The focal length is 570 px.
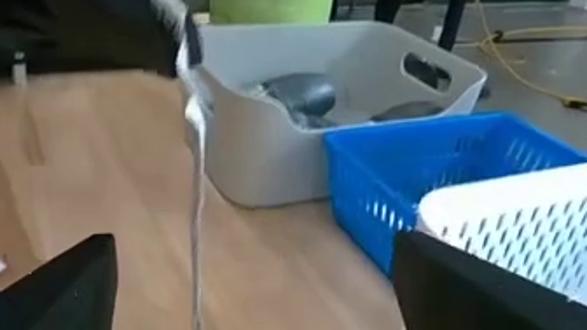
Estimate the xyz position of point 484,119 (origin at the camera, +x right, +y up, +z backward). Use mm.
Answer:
(129, 32, -412)

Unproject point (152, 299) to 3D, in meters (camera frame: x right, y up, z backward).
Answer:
(-0.073, -0.070, -0.286)

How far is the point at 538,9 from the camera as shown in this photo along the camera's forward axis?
474.6 cm

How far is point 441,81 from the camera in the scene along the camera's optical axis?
0.451 meters

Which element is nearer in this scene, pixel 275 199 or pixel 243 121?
pixel 243 121

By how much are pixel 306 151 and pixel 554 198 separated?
0.445 ft

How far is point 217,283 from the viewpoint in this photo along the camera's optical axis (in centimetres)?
30.5

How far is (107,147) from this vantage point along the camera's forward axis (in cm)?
41.1

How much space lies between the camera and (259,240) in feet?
1.128

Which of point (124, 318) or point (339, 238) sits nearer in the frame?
point (124, 318)

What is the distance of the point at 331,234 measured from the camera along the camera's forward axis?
0.361 m

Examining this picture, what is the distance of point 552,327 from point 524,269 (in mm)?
249

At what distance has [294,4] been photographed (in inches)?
18.65

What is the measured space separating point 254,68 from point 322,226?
158 mm

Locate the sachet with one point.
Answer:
[196, 206]

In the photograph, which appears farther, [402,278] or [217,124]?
[217,124]

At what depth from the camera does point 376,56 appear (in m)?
0.498

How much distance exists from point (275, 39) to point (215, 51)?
53mm
